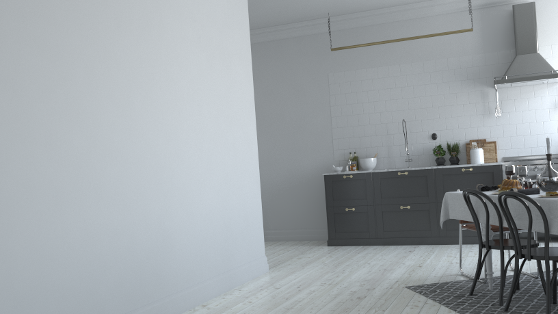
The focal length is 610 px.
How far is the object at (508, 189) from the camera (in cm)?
527.1
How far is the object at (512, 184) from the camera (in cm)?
526.8
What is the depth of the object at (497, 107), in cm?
818.3
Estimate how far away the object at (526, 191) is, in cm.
467.1
